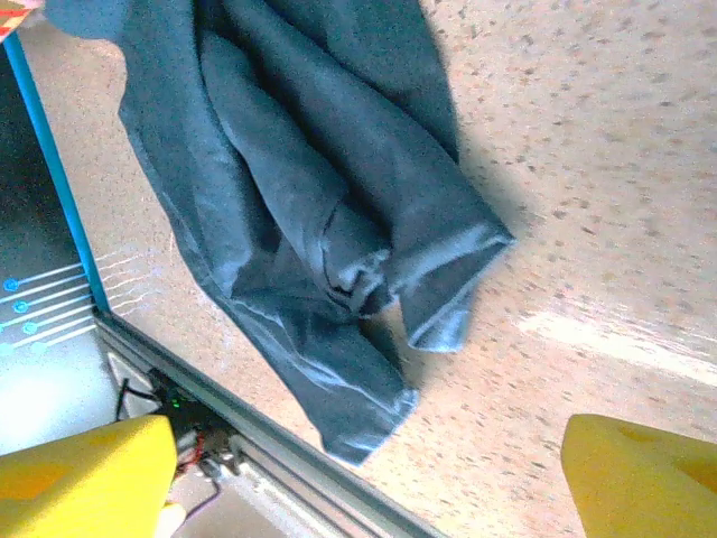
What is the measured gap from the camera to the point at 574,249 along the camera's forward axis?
0.171 meters

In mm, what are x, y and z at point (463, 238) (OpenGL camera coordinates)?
(42, 14, -177)

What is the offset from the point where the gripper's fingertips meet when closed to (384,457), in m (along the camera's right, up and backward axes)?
(0.016, -0.095, -0.214)

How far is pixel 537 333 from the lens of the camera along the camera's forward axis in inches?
7.67

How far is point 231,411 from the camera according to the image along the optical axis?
480 mm

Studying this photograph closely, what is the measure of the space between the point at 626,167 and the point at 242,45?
7.40 inches

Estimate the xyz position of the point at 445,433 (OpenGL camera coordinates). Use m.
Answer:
(0.050, -0.094, -0.257)

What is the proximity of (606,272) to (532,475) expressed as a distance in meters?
0.120

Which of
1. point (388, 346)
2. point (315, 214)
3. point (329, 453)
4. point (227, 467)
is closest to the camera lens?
point (315, 214)

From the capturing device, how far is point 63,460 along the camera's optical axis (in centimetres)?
7.1

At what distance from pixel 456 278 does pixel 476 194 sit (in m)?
0.039

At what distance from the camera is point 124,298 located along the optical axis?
1.912 feet

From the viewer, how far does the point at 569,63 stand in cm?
15.0

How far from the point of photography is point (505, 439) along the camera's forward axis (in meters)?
0.228

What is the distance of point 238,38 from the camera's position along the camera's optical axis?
22.5 centimetres

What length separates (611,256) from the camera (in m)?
0.163

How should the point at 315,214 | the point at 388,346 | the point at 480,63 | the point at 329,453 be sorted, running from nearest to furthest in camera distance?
the point at 480,63
the point at 315,214
the point at 388,346
the point at 329,453

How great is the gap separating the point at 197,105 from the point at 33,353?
64.8cm

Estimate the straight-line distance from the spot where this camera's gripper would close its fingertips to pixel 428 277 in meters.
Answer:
0.117

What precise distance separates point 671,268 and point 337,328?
0.526ft

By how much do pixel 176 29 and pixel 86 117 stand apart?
28.9 centimetres

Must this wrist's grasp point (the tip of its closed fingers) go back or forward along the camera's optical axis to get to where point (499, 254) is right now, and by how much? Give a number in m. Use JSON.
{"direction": "forward", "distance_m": 0.083}

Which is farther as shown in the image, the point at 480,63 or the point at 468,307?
the point at 468,307

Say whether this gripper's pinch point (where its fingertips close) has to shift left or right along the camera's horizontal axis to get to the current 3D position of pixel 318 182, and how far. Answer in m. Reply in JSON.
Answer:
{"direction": "left", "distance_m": 0.020}

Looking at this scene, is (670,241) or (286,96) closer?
(670,241)

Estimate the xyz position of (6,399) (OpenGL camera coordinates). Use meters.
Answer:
(-0.538, -0.192, -0.660)
